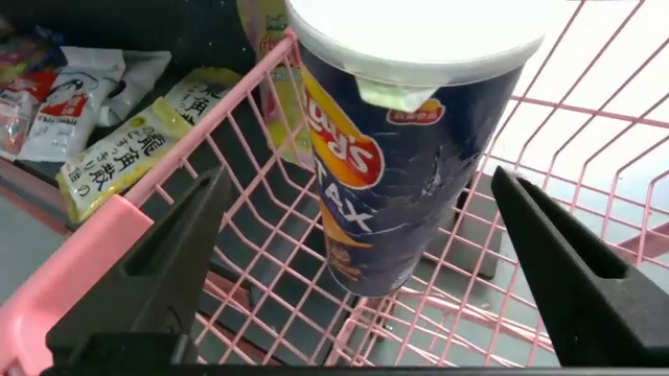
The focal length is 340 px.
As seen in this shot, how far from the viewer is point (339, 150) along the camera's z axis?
0.386ft

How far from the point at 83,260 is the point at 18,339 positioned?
1.43 inches

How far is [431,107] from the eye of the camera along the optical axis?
9.0 centimetres

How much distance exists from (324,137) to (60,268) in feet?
0.45

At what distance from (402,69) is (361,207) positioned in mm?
69

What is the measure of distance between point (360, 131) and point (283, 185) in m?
0.34

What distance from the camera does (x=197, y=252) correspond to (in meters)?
0.09

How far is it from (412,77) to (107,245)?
0.544ft

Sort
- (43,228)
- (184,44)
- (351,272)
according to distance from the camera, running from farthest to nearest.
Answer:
(43,228) > (184,44) > (351,272)

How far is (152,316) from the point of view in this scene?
7.1 cm

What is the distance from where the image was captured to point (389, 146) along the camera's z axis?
0.10m

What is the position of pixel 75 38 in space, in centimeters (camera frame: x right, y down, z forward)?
(-55.7, -32.9, 74.6)

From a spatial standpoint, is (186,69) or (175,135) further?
(186,69)

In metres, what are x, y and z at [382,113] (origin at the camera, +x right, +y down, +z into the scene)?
(0.013, -0.020, 0.093)

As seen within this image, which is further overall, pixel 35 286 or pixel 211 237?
pixel 35 286

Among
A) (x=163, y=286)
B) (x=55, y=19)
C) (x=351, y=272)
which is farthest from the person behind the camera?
(x=55, y=19)

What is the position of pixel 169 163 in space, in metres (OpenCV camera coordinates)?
(-0.090, -0.014, 0.190)

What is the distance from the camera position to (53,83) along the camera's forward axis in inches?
23.54

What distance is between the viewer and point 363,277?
208 millimetres

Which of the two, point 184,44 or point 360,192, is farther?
point 184,44

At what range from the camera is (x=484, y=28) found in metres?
0.08

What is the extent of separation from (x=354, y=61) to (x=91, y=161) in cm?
54.2

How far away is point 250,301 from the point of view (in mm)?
382
